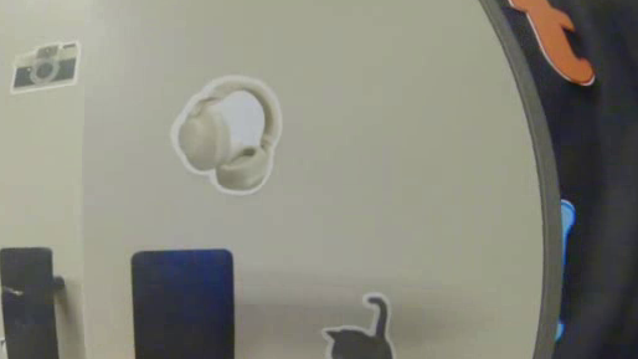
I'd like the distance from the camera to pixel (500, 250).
186 mm.
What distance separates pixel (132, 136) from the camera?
149 mm.
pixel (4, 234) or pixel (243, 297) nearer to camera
Pixel (243, 297).
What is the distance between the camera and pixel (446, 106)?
191 mm.
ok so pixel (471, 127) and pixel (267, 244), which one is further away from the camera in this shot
Pixel (471, 127).
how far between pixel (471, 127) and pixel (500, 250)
68 mm.
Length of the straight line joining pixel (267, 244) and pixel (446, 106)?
116 mm.
